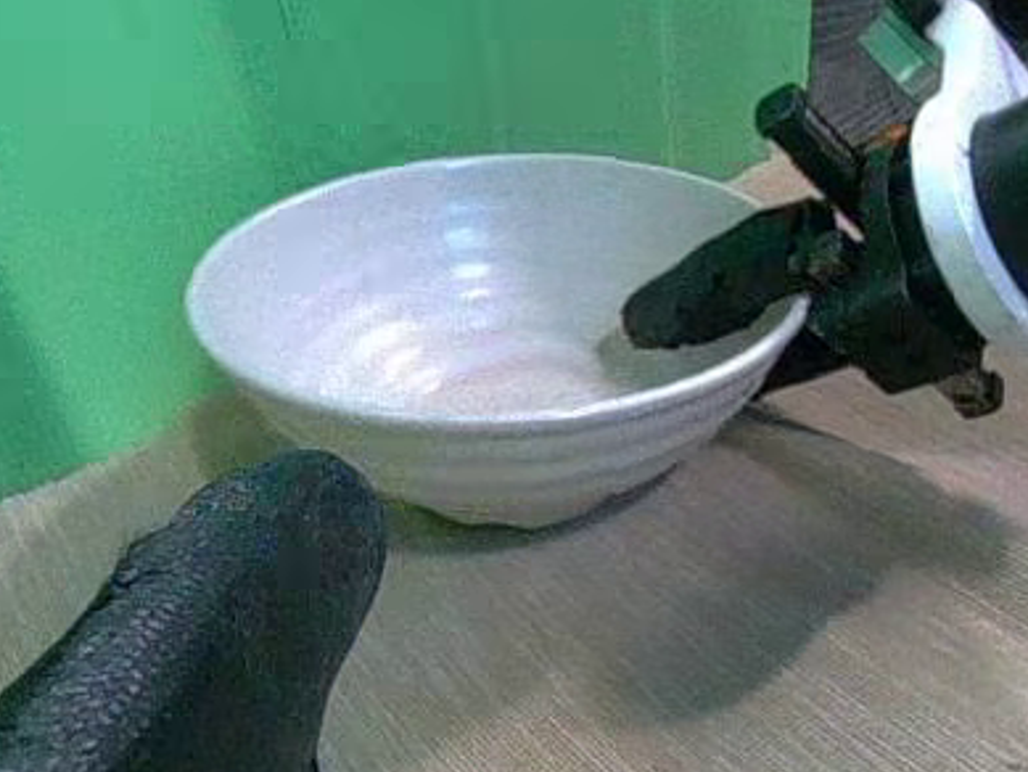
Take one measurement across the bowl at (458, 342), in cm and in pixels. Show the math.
True size: about 13.5 cm
Edges: (202, 342), (786, 342)
Apparent size = 786 - 202 = 584 px
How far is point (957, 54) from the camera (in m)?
0.26
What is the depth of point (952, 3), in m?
0.26
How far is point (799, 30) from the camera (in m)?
0.47
